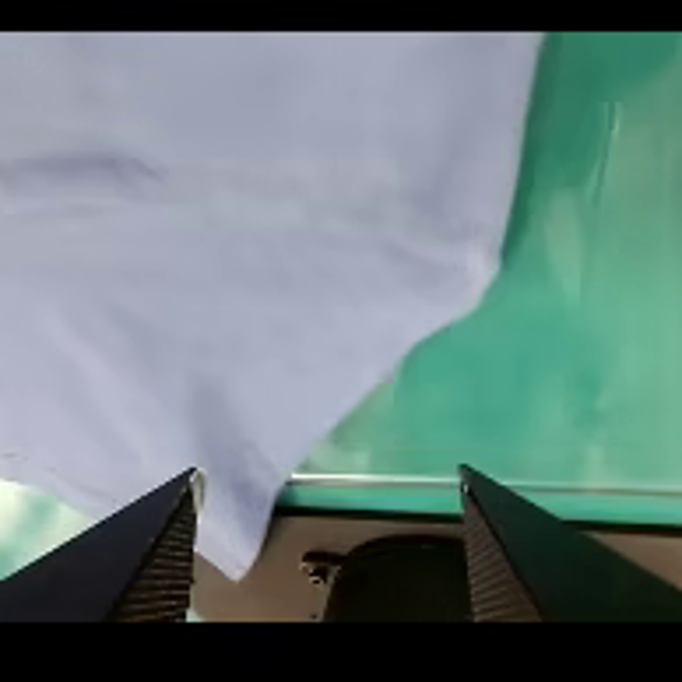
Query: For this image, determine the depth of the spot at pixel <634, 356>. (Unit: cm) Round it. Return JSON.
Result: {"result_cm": 23}
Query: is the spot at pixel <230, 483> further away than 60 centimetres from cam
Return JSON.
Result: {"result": false}
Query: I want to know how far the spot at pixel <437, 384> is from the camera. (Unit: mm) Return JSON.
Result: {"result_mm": 252}
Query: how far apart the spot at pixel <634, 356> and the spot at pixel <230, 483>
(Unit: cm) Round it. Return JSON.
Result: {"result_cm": 16}
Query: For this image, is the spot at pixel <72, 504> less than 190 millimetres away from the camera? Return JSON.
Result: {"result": false}
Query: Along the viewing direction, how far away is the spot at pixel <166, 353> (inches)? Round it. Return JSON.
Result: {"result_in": 10}
